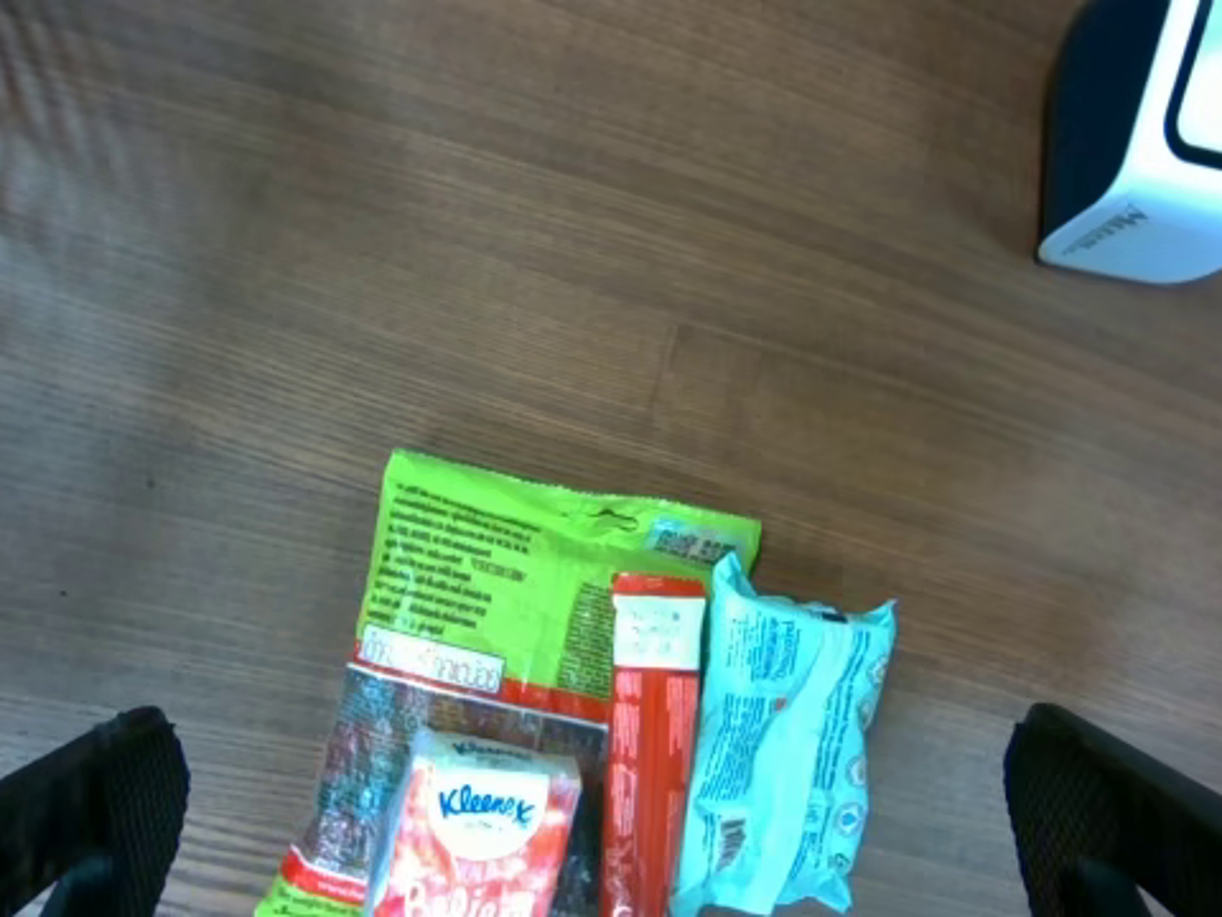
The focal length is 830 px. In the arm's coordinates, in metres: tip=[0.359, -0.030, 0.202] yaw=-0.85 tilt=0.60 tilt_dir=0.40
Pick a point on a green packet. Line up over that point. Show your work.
Green packet: pixel (505, 548)
Where the gripper would land: (476, 618)
Gap right in the image ≈ 0.009 m
Gap up in the image ≈ 0.024 m
Image right, in the arm's axes = (cos(yaw), sin(yaw)) = (cos(-0.85), sin(-0.85)) = (0.660, -0.751)
Image up, in the arm's axes = (-sin(yaw), cos(yaw)) = (0.751, 0.660)
Move = gap right × image right + gap up × image up = 0.009 × (0.660, -0.751) + 0.024 × (0.751, 0.660) = (0.024, 0.009) m
Target = tip + move = (0.359, -0.030) + (0.024, 0.009) = (0.383, -0.021) m
Length of the move = √(0.024² + 0.009²) = 0.026 m
Lined up already (within 0.02 m)? 0.026 ≥ 0.02, so no
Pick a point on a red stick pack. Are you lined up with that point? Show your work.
Red stick pack: pixel (653, 699)
Where the gripper would land: (476, 618)
Gap right in the image ≈ 0.061 m
Gap up in the image ≈ -0.027 m
Image right, in the arm's axes = (cos(yaw), sin(yaw)) = (cos(-0.85), sin(-0.85)) = (0.660, -0.751)
Image up, in the arm's axes = (-sin(yaw), cos(yaw)) = (0.751, 0.660)
Move = gap right × image right + gap up × image up = 0.061 × (0.660, -0.751) + (-0.027) × (0.751, 0.660) = (0.020, -0.064) m
Target = tip + move = (0.359, -0.030) + (0.020, -0.064) = (0.379, -0.094) m
Length of the move = √(0.020² + (-0.064)²) = 0.067 m
Lined up (within 0.02 m)? 0.067 ≥ 0.02, so no
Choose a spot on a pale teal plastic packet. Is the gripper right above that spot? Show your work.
Pale teal plastic packet: pixel (793, 653)
Where the gripper would land: (476, 618)
Gap right in the image ≈ 0.108 m
Gap up in the image ≈ -0.011 m
Image right, in the arm's axes = (cos(yaw), sin(yaw)) = (cos(-0.85), sin(-0.85)) = (0.660, -0.751)
Image up, in the arm's axes = (-sin(yaw), cos(yaw)) = (0.751, 0.660)
Move = gap right × image right + gap up × image up = 0.108 × (0.660, -0.751) + (-0.011) × (0.751, 0.660) = (0.063, -0.088) m
Target = tip + move = (0.359, -0.030) + (0.063, -0.088) = (0.422, -0.118) m
Length of the move = √(0.063² + (-0.088)²) = 0.108 m
Lined up (within 0.02 m)? 0.108 ≥ 0.02, so no
